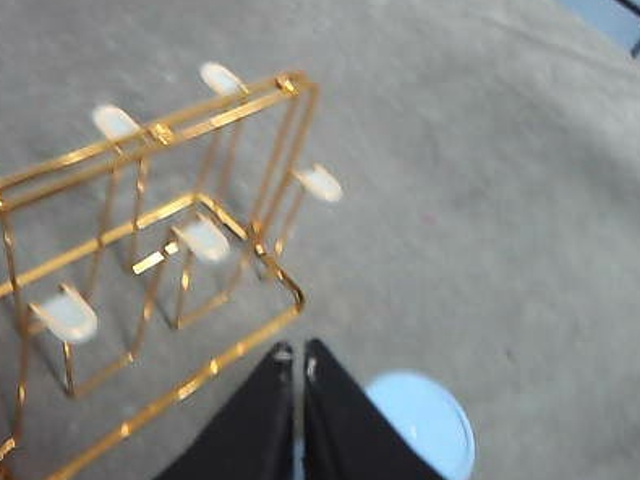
**Camera-wise, pixel (320,479) or the cupholder located at (117,268), which is closer?
A: the cupholder located at (117,268)
B: pixel (320,479)**
B

**Give me the range from the camera to pixel (509,336).
A: 12.0 in
B: 23.4 in**
B

**closer one? pixel (183,437) / pixel (639,323)
A: pixel (183,437)
B: pixel (639,323)**
A

**Now find how far the cupholder located at (117,268) is from pixel (509,336).
A: 26.2 in
B: 12.1 in**
B

**How far away does pixel (509,184) sit from the point where this was shot?
A: 28.1 in
B: 45.9 in**
A

**Tell me how far into the scene pixel (550,253) sits, measured from the camera.
A: 42.4 in
B: 26.4 in**
B

**how far is pixel (639,323) from pixel (183,437) in real life
A: 16.0 in
B: 3.6 in
C: 5.9 in
D: 9.7 in**
A

**Quick one: depth of pixel (464,127)?
A: 50.4 in
B: 17.3 in
C: 29.5 in**
C

